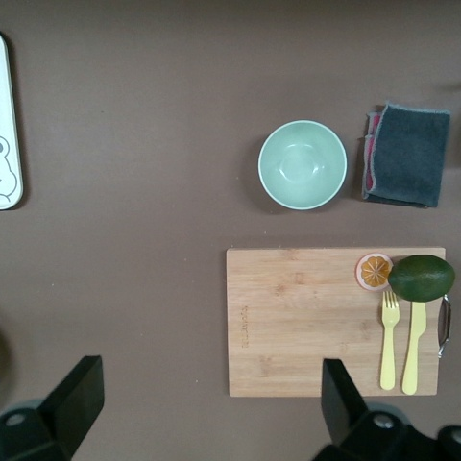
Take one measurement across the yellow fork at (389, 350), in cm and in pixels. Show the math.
Physical size ≈ 15.6 cm
Opposite edges: (388, 389), (391, 292)
Size in pixels = sqrt((391 - 388)^2 + (389 - 292)^2) = 97 px
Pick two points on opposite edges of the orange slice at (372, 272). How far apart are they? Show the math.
Physical size ≈ 5.8 cm
Opposite edges: (369, 290), (376, 252)
Size in pixels = sqrt((376 - 369)^2 + (290 - 252)^2) = 39 px
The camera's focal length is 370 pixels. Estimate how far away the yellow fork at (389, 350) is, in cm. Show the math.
Depth = focal length * physical size / size in pixels = 370 * 15.6 / 97 = 59.5 cm
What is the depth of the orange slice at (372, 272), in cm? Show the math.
Depth = focal length * physical size / size in pixels = 370 * 5.8 / 39 = 55.0 cm
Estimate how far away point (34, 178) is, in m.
0.573
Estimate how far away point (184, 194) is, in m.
0.570
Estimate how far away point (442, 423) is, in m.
0.601
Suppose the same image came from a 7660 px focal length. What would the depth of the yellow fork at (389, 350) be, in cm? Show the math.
Depth = focal length * physical size / size in pixels = 7660 * 15.6 / 97 = 1231.9 cm
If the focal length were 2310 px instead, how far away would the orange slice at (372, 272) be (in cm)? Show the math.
Depth = focal length * physical size / size in pixels = 2310 * 5.8 / 39 = 343.5 cm
